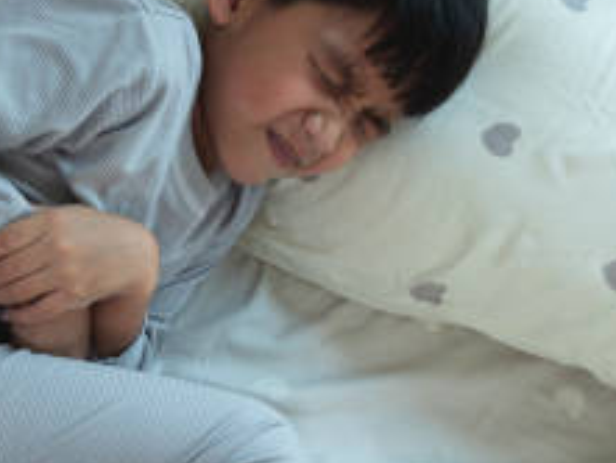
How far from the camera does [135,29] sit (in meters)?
0.96

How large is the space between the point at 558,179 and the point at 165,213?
11.9 inches

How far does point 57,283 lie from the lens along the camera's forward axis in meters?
0.92

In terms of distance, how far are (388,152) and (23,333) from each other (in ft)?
1.03

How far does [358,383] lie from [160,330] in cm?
16

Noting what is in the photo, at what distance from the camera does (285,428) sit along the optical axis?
958mm

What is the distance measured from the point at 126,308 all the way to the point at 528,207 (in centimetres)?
31

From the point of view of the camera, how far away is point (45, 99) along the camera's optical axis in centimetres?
93

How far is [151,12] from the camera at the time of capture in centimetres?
98

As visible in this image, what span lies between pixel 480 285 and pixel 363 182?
0.12 m

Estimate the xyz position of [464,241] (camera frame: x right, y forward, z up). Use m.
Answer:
(0.12, 1.04, -0.01)

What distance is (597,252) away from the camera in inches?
40.3

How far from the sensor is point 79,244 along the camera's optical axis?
923 millimetres

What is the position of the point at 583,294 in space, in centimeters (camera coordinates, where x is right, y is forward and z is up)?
(21, 102, -5)

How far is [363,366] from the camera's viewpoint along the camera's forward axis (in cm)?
109

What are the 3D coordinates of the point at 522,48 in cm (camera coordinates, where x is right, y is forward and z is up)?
(17, 107, 14)

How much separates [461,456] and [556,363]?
0.40 ft

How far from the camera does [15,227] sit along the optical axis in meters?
0.91

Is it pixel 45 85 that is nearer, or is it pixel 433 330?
pixel 45 85
